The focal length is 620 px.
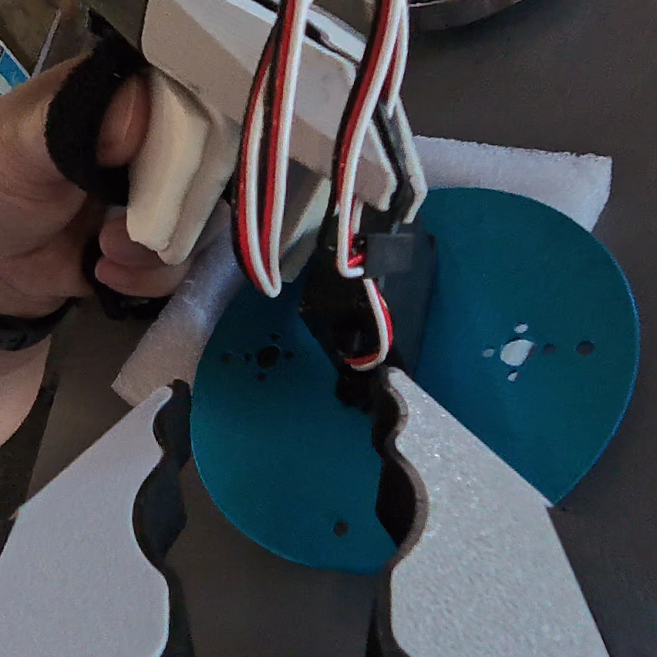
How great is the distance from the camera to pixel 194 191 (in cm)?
14.6

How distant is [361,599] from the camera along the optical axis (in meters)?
0.15

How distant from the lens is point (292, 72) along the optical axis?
0.10 meters

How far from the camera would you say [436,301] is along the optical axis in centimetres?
17.5

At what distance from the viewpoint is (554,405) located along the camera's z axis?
0.14 metres

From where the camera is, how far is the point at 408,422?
11.4cm

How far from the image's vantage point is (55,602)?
7.2cm

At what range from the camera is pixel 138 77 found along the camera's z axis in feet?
0.50

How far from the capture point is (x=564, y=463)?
136 millimetres

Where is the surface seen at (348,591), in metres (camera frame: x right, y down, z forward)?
(0.005, 0.067, 0.148)

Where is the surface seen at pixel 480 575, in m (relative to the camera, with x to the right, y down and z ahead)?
(0.020, 0.033, 0.079)
